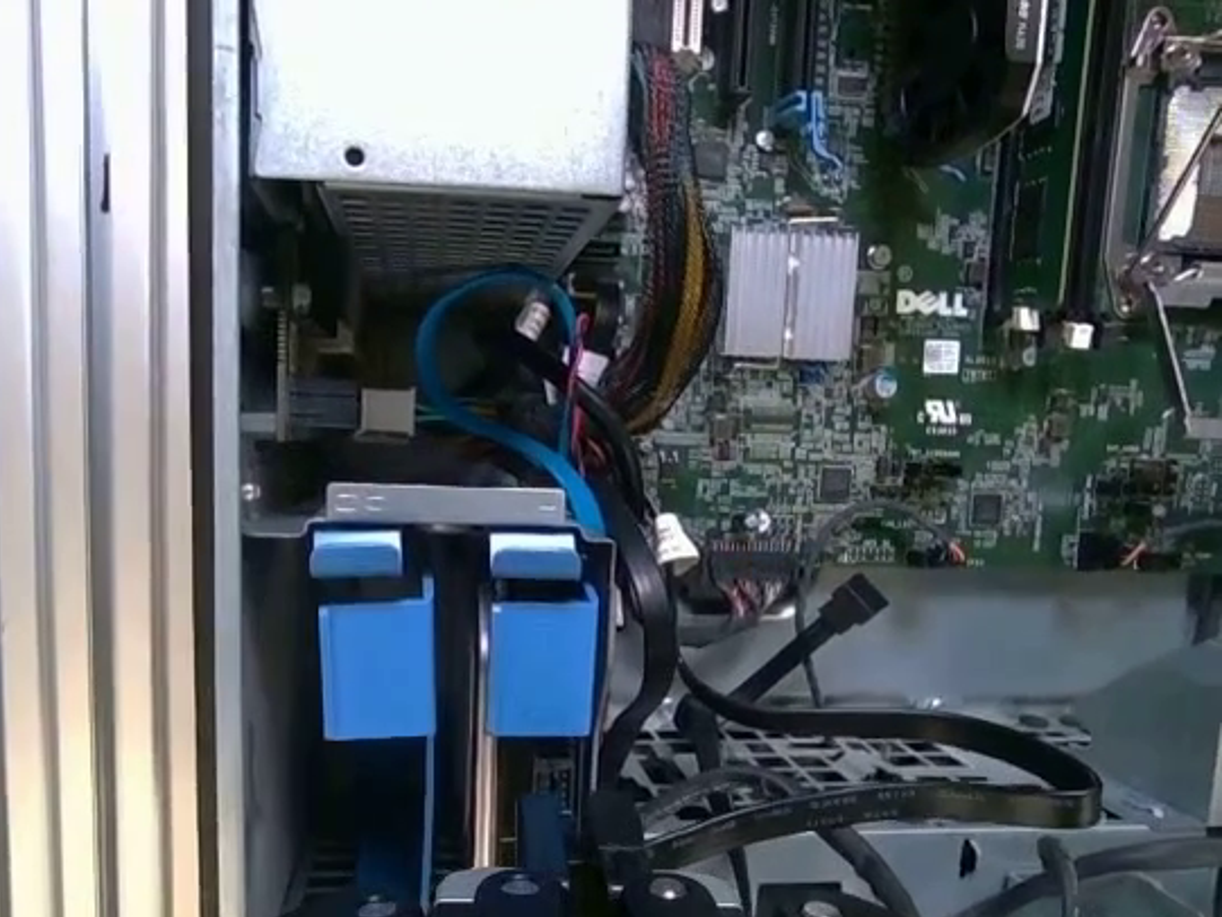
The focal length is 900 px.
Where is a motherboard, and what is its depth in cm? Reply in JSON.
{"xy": [992, 396], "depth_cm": 31.2}
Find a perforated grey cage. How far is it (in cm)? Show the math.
Location: (457, 129)
Edge pixels: (251, 142), (624, 142)
Apparent size = 624 - 251 = 373 px
Real size ≈ 6.2 cm
Distance = focal length * real size / apparent size = 900 * 6.2 / 373 = 15.0 cm
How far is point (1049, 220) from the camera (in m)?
0.281
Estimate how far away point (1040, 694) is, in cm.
34.5
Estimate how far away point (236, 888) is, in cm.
15.8
